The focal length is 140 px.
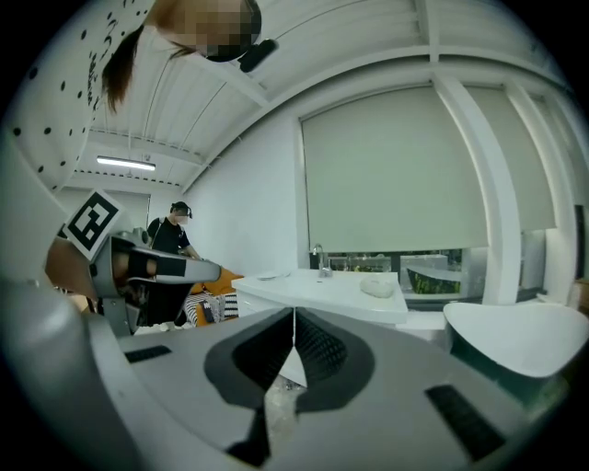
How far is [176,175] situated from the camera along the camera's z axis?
8.565ft

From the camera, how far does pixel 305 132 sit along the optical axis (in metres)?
1.38

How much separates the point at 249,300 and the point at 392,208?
122.8 cm

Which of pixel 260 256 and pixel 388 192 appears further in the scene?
pixel 260 256

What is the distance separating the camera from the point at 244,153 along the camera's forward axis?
1722 millimetres

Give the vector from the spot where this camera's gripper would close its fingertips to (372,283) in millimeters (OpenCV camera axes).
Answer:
(390, 190, 528)

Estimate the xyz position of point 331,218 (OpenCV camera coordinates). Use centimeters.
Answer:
(31.5, -15.7, 122.0)

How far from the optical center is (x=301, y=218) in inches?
50.88

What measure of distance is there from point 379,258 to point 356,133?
1292mm

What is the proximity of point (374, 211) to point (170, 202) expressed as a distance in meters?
4.56

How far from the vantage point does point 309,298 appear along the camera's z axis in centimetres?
58.4

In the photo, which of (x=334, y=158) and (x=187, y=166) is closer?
(x=334, y=158)

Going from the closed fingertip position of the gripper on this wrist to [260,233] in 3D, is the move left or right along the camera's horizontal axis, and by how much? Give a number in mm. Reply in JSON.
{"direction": "left", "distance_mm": 376}

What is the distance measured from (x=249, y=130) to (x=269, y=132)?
518mm

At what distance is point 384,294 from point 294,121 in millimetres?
1781

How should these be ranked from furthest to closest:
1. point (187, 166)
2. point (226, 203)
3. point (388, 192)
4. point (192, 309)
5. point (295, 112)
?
point (187, 166) → point (226, 203) → point (295, 112) → point (192, 309) → point (388, 192)

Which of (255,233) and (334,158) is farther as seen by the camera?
(255,233)

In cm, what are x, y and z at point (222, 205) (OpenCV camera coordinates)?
(-115.3, -47.1, 197.5)

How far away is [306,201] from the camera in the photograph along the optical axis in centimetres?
136.9

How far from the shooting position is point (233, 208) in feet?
5.86

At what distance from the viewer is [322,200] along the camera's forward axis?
1.27 m

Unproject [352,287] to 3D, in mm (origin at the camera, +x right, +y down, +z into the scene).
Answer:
(336, 309, 771)

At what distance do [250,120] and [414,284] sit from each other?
294.0 centimetres

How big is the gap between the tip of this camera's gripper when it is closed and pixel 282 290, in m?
0.76

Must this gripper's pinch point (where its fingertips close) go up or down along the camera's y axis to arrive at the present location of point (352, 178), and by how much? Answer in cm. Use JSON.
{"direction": "up", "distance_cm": 56.1}

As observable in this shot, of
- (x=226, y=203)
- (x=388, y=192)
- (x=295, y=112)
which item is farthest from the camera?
(x=226, y=203)

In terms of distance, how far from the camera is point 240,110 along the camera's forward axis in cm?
142.5
